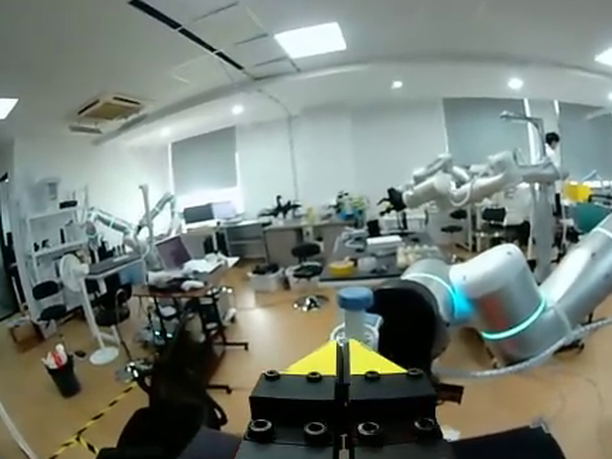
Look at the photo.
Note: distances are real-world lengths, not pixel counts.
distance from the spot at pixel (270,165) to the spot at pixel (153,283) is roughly 3.69 meters
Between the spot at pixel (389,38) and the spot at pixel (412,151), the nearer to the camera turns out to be the spot at pixel (389,38).
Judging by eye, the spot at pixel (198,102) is 3.54 meters from the camera.
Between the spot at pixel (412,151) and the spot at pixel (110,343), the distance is 4.89 meters.
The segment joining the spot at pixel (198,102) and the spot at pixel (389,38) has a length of 2.49 meters.
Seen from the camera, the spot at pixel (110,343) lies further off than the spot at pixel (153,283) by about 0.78 meters.
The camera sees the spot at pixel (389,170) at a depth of 4.62 meters.
